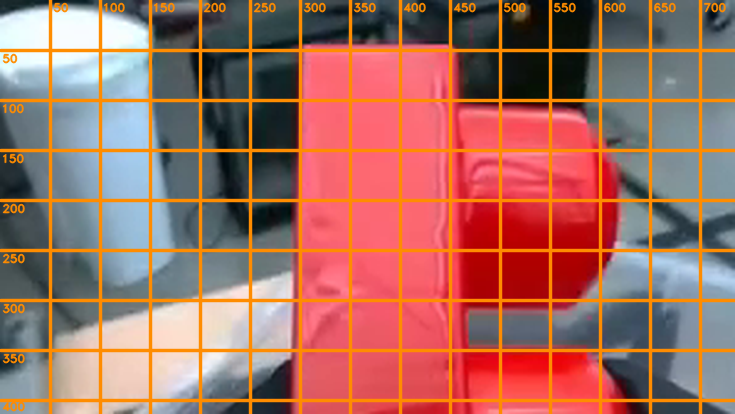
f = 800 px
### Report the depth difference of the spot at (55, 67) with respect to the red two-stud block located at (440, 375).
Measured from the camera, the spot at (55, 67) sits behind the red two-stud block located at (440, 375) by 1.62 m.

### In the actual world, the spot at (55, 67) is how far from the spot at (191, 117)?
The distance of the spot at (55, 67) from the spot at (191, 117) is about 1.17 m.

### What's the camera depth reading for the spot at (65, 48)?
Relative to the camera, the spot at (65, 48) sits at a depth of 1.78 m.

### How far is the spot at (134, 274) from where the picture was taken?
From where the picture was taken, the spot at (134, 274) is about 2.03 m away.

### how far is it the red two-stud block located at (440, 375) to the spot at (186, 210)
A string stretched from the red two-stud block located at (440, 375) to the spot at (186, 210) would measure 2.31 m.

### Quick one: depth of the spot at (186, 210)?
Along the camera's viewing axis, the spot at (186, 210) is 2.32 m out.

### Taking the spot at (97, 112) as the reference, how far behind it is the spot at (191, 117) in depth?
The extra depth of the spot at (191, 117) over the spot at (97, 112) is 1.09 m.

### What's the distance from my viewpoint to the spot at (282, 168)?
The distance from the camera to the spot at (282, 168) is 2.18 m.

